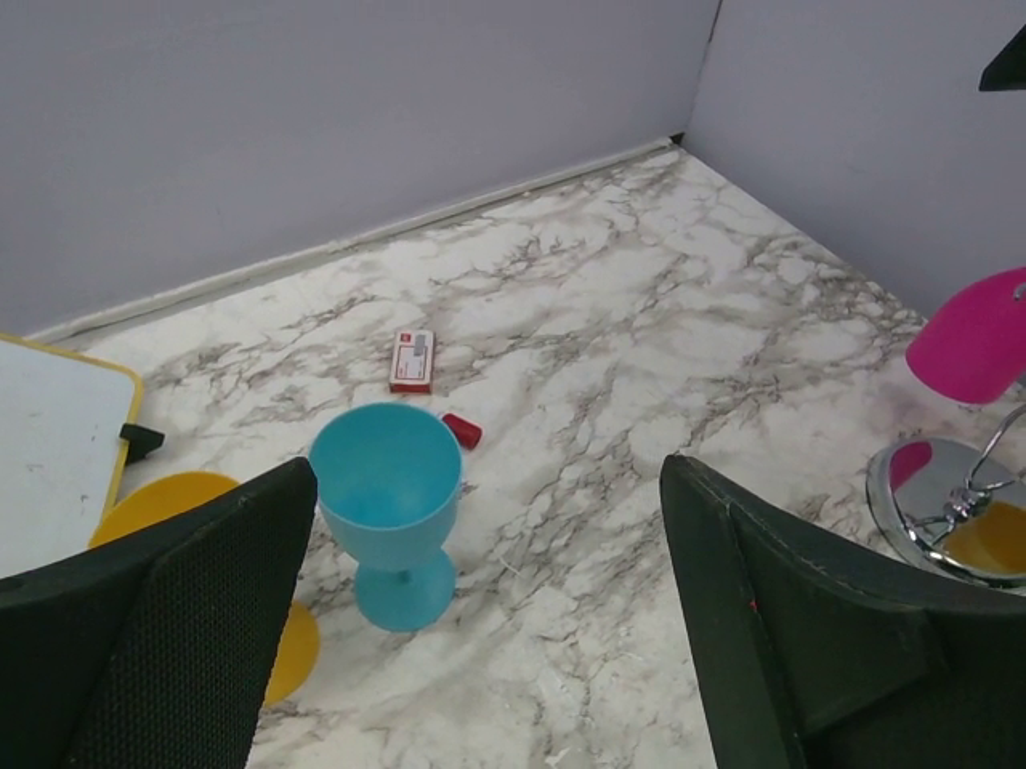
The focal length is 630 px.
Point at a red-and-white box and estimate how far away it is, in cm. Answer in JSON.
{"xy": [414, 345], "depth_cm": 60.1}
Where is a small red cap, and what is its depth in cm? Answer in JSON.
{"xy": [472, 436], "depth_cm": 54.0}
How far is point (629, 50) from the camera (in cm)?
78.5
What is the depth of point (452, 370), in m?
0.603
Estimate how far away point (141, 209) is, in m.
0.580
